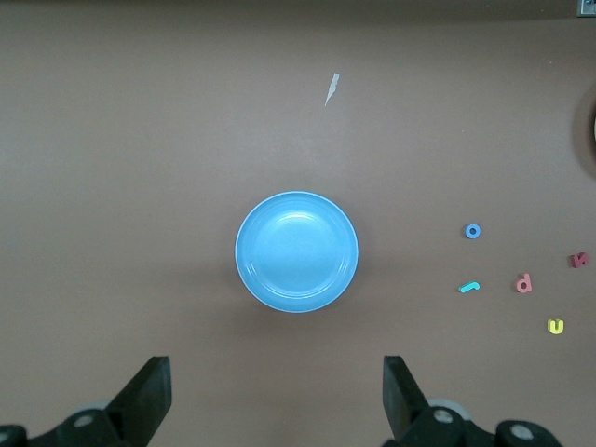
estimated width of the blue plate: 19.7 cm
